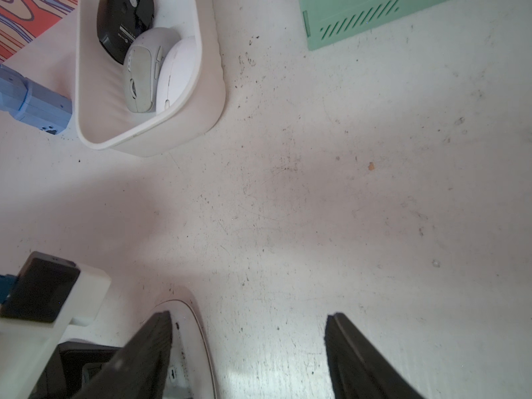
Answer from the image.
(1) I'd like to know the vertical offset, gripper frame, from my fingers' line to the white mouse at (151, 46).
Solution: Up: 120 millimeters
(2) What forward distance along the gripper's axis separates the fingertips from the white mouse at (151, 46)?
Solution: Around 242 millimeters
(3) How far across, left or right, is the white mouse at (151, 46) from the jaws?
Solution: Left: 121 millimeters
